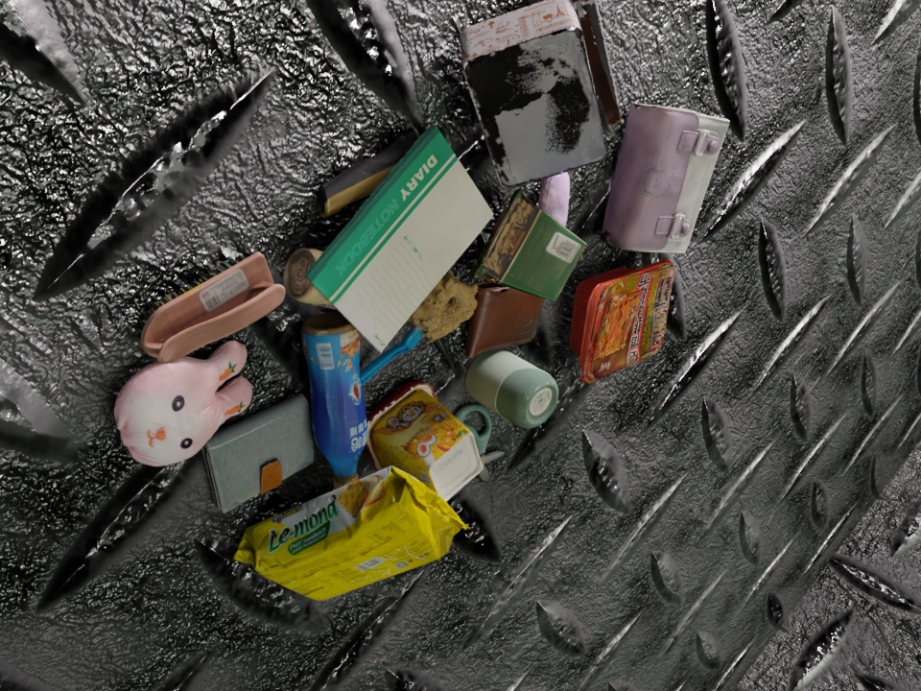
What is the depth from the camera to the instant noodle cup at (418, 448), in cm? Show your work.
Edges: (381, 403), (461, 489)
Physical size parallel to the image plane ≈ 14.9 cm
Apparent size = √((461 - 381)² + (489 - 403)²) = 117 px
Focal length ≈ 880 px
Depth = focal length × physical size / apparent size = 880 × 14.9 / 117 = 112.1 cm
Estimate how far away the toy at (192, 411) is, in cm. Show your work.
Edges: (117, 428), (252, 387)
Physical size parallel to the image plane ≈ 14.6 cm
Apparent size = √((252 - 117)² + (428 - 387)²) = 141 px
Depth = focal length × physical size / apparent size = 880 × 14.6 / 141 = 91.1 cm
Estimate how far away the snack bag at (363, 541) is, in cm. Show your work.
Edges: (261, 575), (443, 499)
Physical size parallel to the image plane ≈ 23.8 cm
Apparent size = √((443 - 261)² + (575 - 499)²) = 197 px
Depth = focal length × physical size / apparent size = 880 × 23.8 / 197 = 106.3 cm
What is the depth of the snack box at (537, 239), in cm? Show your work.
Edges: (528, 199), (481, 282)
Physical size parallel to the image plane ≈ 11.6 cm
Apparent size = √((528 - 481)² + (282 - 199)²) = 95 px
Depth = focal length × physical size / apparent size = 880 × 11.6 / 95 = 107.5 cm
